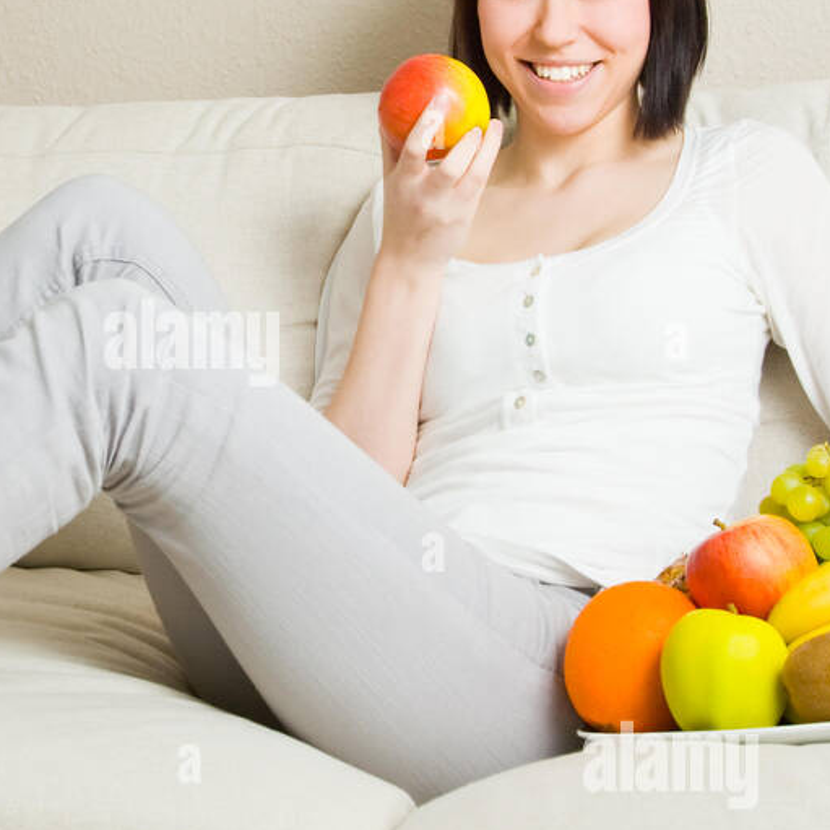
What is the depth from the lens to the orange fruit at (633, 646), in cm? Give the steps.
Edge pixels: (630, 582), (629, 732)
Actual size across the line of sight ≈ 11.1 cm
Size in pixels = √((630 − 629)² + (732 − 582)²) = 150 px
Focal length ≈ 1820 px
Distance from the camera = focal length × actual size ÷ size in pixels = 1820 × 11.1 ÷ 150 = 134.7 cm
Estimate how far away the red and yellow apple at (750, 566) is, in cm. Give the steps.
Edge pixels: (684, 566), (816, 566)
Actual size across the line of sight ≈ 9.6 cm
Size in pixels = 816 − 684 = 132 px
Distance from the camera = focal length × actual size ÷ size in pixels = 1820 × 9.6 ÷ 132 = 132.4 cm
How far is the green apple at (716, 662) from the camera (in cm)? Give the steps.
Edge pixels: (660, 662), (785, 662)
Actual size across the line of sight ≈ 8.8 cm
Size in pixels = 785 − 660 = 125 px
Distance from the camera = focal length × actual size ÷ size in pixels = 1820 × 8.8 ÷ 125 = 128.1 cm
